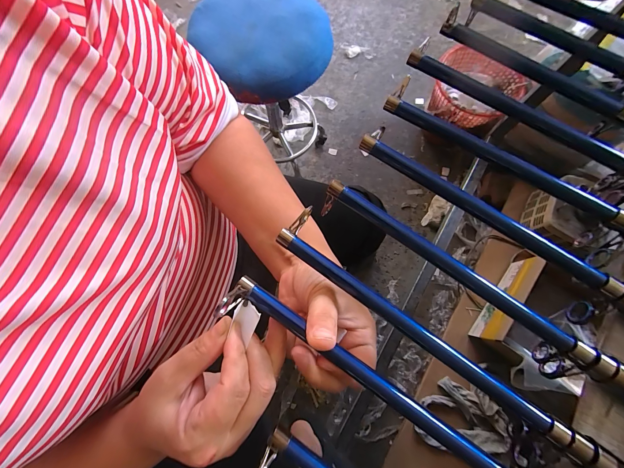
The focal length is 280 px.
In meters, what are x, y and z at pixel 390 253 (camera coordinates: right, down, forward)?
(0.285, 0.072, 1.017)

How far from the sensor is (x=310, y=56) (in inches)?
24.47

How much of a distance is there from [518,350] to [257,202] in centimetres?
74.2

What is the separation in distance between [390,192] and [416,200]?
103 millimetres

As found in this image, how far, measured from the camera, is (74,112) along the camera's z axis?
162mm

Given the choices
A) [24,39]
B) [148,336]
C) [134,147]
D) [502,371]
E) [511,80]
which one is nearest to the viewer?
[24,39]

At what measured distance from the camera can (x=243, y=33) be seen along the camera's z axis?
62.8 centimetres

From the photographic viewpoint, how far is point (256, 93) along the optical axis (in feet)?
2.093

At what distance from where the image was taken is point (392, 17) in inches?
49.84

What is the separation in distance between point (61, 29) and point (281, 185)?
0.588 ft

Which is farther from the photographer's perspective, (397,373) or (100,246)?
(397,373)

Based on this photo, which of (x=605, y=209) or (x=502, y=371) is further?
(x=502, y=371)

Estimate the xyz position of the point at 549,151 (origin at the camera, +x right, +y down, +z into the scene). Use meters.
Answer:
(0.749, -0.258, 0.885)

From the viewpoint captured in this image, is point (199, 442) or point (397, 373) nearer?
point (199, 442)

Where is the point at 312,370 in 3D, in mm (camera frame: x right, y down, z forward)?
(0, 88, 181)

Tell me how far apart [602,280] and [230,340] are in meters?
0.251

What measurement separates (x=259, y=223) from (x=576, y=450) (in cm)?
26.9

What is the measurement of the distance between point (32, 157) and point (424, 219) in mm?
1068

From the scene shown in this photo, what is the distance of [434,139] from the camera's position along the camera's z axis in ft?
3.662

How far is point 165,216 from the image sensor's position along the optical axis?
208 millimetres

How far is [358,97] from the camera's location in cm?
118.2

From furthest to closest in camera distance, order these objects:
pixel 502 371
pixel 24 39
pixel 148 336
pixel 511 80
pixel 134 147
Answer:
pixel 511 80, pixel 502 371, pixel 148 336, pixel 134 147, pixel 24 39

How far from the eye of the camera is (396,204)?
3.504ft
